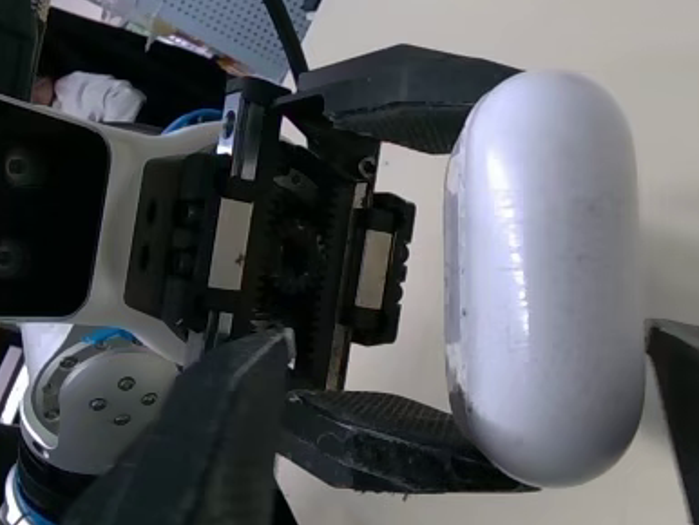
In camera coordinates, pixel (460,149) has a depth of 9.7 cm.
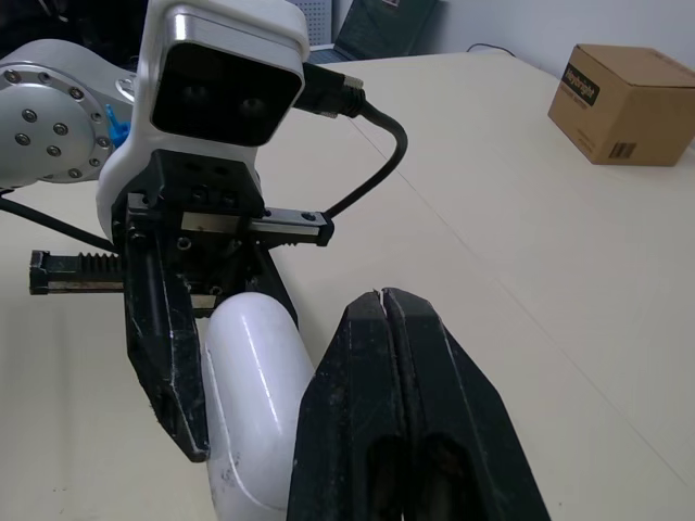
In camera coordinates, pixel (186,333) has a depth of 10.5 cm.
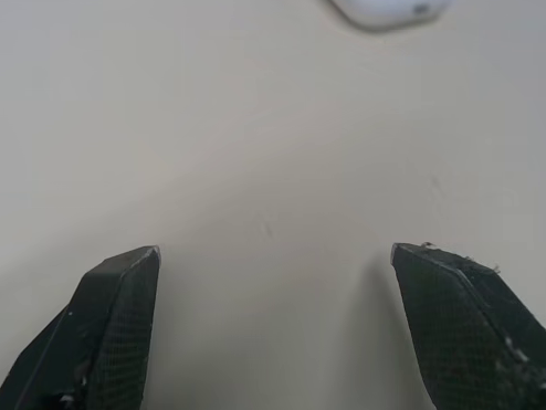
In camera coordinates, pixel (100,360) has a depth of 6.1 cm.
